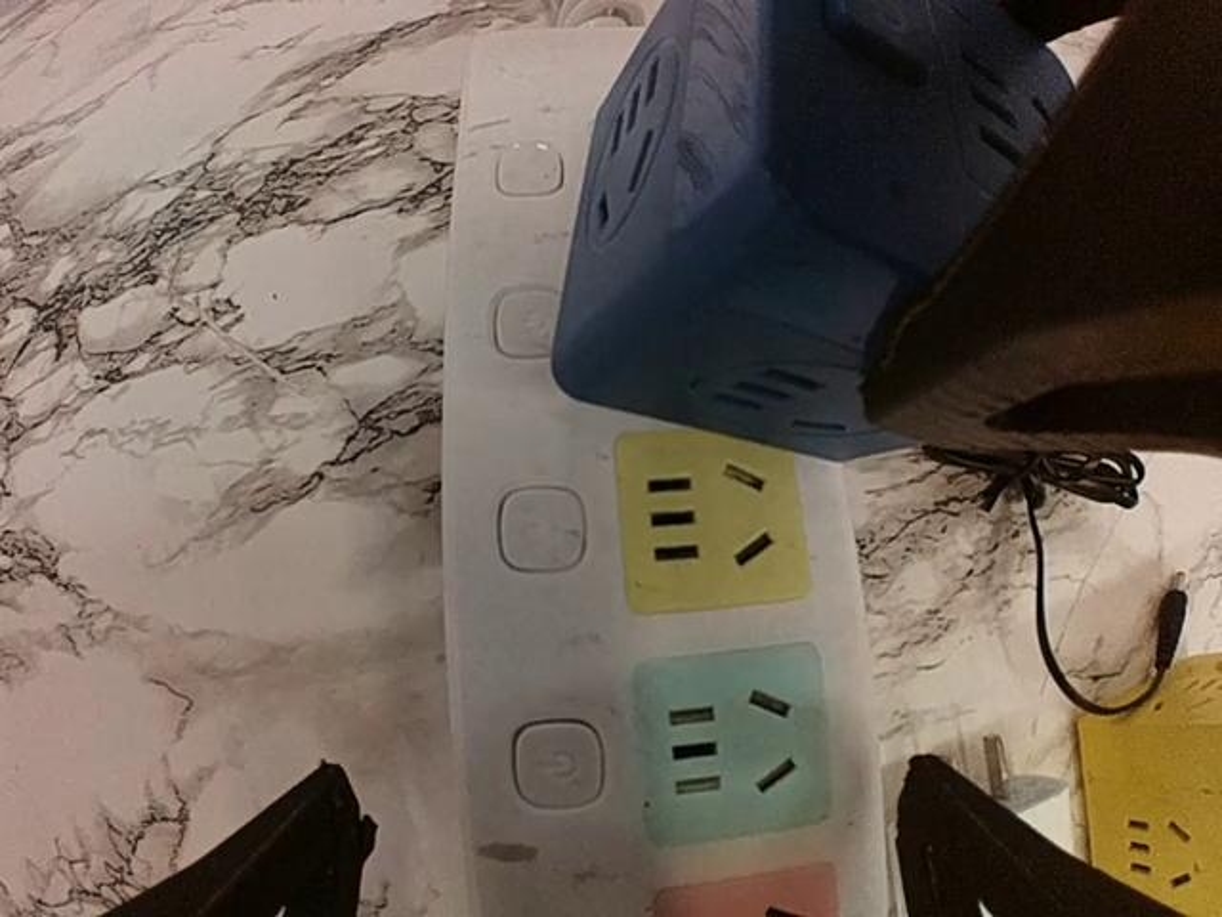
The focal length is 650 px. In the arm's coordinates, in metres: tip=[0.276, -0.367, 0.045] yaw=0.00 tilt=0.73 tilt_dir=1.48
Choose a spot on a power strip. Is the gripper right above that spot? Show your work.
Power strip: at (669, 755)
Where the gripper would land: (625, 796)
Gap right in the image ~ 0.007 m
Gap up in the image ~ 0.007 m
Image right, in the arm's axes = (cos(yaw), sin(yaw)) = (cos(0.00), sin(0.00)) = (1.000, 0.000)
Image up, in the arm's axes = (-sin(yaw), cos(yaw)) = (0.000, 1.000)
Move = gap right * image right + gap up * image up = 0.007 * (1.000, 0.000) + 0.007 * (0.000, 1.000) = (0.007, 0.007) m
Goal = tip + move = (0.276, -0.367) + (0.007, 0.007) = (0.283, -0.360) m
Length of the move = sqrt(0.007**2 + 0.007**2) = 0.010 m
Lined up (within 0.02 m)? 0.010 < 0.02, so yes
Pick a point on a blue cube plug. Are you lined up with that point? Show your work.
Blue cube plug: at (799, 157)
Where the gripper would land: (625, 796)
Gap right in the image ~ 0.008 m
Gap up in the image ~ 0.059 m
Image right, in the arm's axes = (cos(yaw), sin(yaw)) = (cos(0.00), sin(0.00)) = (1.000, 0.000)
Image up, in the arm's axes = (-sin(yaw), cos(yaw)) = (0.000, 1.000)
Move = gap right * image right + gap up * image up = 0.008 * (1.000, 0.000) + 0.059 * (0.000, 1.000) = (0.008, 0.059) m
Goal = tip + move = (0.276, -0.367) + (0.008, 0.059) = (0.284, -0.308) m
Length of the move = sqrt(0.008**2 + 0.059**2) = 0.060 m
Lined up (within 0.02 m)? 0.060 >= 0.02, so no
